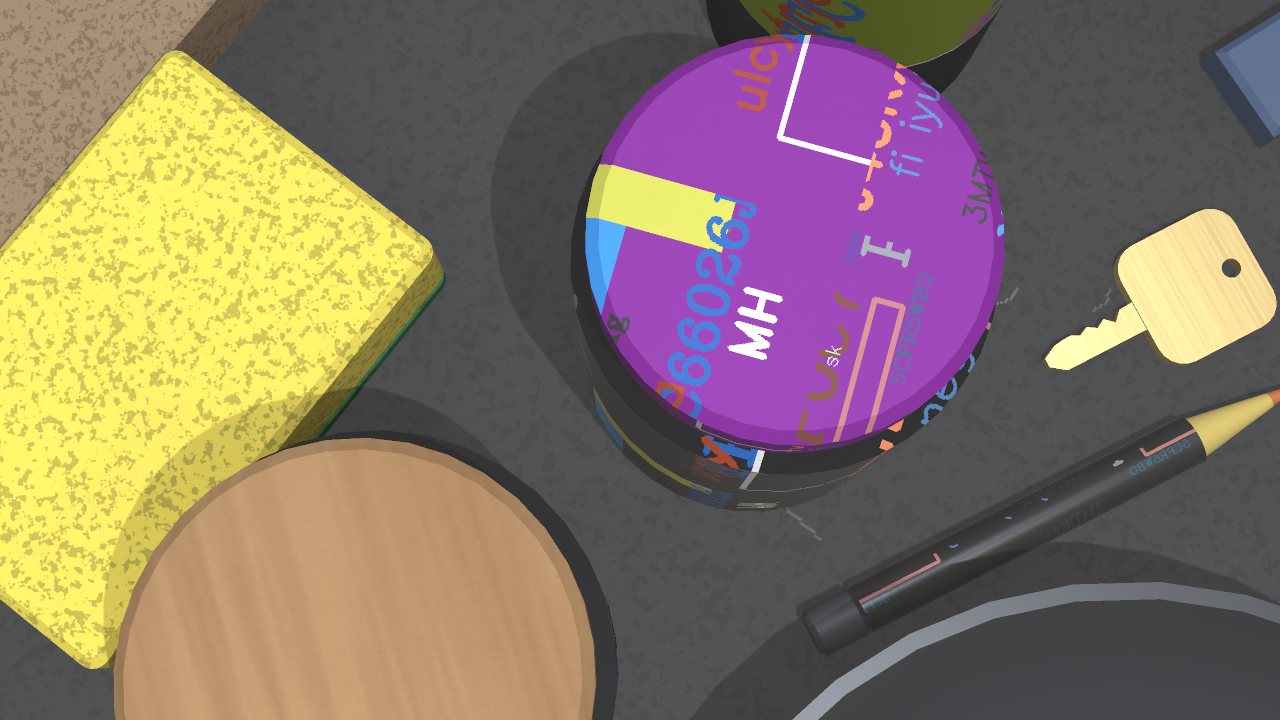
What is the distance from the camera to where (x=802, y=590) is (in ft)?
1.267

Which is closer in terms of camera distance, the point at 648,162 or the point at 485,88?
the point at 648,162

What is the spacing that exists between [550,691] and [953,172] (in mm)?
99

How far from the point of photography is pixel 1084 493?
379 mm

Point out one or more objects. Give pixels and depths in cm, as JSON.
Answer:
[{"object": "sponge", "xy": [177, 336], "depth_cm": 36.2}, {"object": "jar", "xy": [782, 269], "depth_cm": 28.3}]

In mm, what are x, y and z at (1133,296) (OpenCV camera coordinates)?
(101, -13, 392)

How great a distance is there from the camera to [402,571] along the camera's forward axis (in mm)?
291

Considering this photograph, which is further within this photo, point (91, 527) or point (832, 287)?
point (91, 527)

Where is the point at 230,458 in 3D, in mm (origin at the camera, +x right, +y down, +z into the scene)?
(-77, 19, 359)

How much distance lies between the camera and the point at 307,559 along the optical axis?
0.292 metres

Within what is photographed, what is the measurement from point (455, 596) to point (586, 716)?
0.088ft

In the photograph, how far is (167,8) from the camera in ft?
1.241

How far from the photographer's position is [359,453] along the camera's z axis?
0.294m

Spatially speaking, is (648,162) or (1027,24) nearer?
(648,162)

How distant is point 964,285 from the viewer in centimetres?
28.3

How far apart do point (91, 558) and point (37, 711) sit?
46mm

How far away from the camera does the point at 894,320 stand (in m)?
0.282

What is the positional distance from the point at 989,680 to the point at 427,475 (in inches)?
4.85
